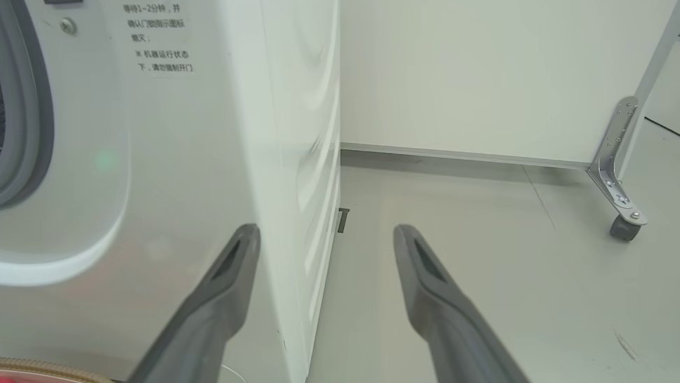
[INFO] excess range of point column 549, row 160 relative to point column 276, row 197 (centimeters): 54.0
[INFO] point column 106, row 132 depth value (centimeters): 20.0
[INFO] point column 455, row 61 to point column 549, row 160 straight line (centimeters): 31.0
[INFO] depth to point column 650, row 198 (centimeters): 79.6
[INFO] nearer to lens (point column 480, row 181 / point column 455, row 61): point column 455, row 61
